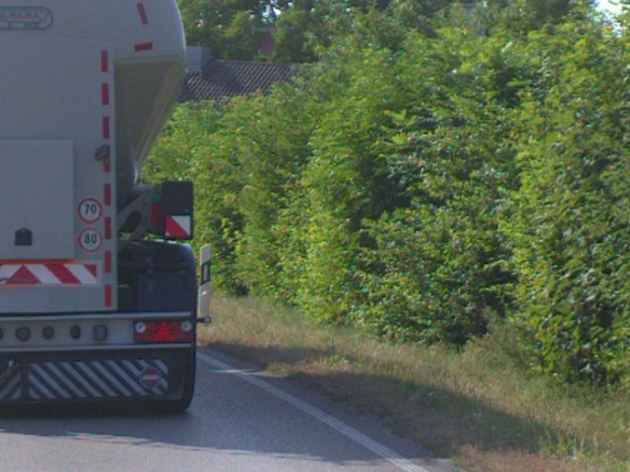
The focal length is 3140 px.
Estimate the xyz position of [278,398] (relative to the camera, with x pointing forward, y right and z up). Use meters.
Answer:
(24.53, -0.29, -1.26)

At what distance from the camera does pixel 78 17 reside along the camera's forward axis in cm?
2222

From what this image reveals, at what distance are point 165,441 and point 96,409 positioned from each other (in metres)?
3.18

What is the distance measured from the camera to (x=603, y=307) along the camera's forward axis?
1021 inches

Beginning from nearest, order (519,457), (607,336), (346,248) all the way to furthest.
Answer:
1. (519,457)
2. (607,336)
3. (346,248)

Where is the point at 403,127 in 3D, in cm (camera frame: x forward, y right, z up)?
(3563, 100, 122)

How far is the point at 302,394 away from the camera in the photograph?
25147 millimetres

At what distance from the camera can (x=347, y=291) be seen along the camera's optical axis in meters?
38.9

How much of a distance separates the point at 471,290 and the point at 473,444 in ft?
44.4

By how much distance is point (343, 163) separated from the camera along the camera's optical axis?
1646 inches

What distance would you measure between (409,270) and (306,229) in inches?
253

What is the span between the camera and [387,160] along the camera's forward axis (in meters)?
35.3

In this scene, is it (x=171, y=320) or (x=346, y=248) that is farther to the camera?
(x=346, y=248)

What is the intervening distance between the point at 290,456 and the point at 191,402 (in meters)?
2.94

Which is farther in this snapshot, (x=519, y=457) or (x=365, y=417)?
(x=365, y=417)

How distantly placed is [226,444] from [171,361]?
7.56 feet

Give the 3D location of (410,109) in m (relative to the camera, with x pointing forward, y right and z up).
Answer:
(35.44, 1.07, 1.41)

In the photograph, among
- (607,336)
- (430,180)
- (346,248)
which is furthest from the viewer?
(346,248)

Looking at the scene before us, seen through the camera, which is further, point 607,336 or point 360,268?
point 360,268

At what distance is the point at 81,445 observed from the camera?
1980cm

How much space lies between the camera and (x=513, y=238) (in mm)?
31509

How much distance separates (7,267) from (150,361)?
120 cm

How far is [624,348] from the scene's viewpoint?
25746mm
